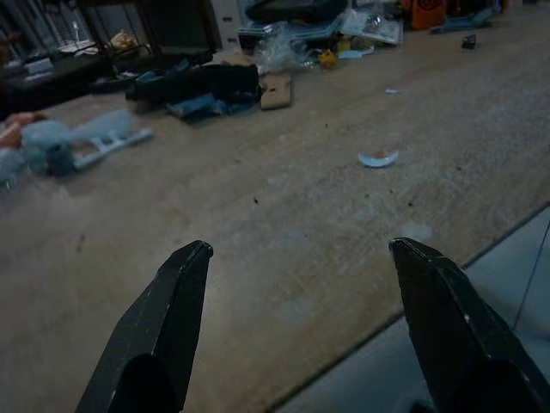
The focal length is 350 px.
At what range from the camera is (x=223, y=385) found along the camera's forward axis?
195 mm

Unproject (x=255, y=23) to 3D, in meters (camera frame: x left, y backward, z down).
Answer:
(0.043, -0.704, -0.366)

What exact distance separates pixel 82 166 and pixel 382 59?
483 millimetres

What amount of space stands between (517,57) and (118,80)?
2.203ft

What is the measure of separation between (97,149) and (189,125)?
12.9cm

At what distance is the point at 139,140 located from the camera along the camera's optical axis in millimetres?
477

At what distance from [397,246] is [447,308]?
3.3 centimetres

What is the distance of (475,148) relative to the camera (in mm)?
331

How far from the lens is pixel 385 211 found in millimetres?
284

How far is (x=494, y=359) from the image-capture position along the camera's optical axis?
63mm

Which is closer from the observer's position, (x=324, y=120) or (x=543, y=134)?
(x=543, y=134)

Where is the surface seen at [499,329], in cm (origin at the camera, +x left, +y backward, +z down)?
(-4.5, -6.9, 2.6)

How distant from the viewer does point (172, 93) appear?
0.539 meters

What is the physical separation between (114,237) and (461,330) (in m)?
0.308

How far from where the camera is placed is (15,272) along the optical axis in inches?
11.83

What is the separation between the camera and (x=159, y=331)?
69 mm

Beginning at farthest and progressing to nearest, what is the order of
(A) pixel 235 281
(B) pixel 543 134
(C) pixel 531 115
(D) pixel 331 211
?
1. (C) pixel 531 115
2. (B) pixel 543 134
3. (D) pixel 331 211
4. (A) pixel 235 281

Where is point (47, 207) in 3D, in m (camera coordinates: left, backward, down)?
(0.254, -0.380, 0.006)

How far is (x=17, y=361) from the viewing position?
0.750 feet

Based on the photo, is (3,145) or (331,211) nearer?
(331,211)

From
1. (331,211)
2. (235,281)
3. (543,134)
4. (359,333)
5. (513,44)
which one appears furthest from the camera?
(513,44)

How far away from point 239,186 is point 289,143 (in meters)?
0.091

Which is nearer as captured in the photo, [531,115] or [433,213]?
[433,213]
